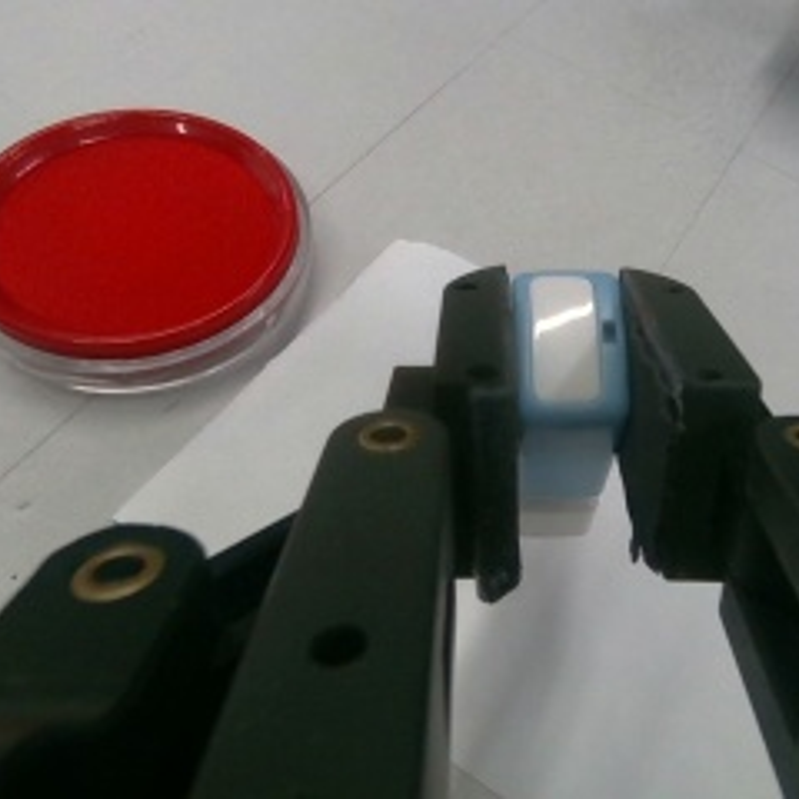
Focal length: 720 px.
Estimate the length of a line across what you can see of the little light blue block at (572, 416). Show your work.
True size ≈ 3.7 cm
Edge pixels: (567, 271), (576, 500)
Size in the image = √((576 − 567)² + (500 − 271)²) = 229 px
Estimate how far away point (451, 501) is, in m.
0.076
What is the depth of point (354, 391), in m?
0.169
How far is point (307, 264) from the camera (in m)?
0.182
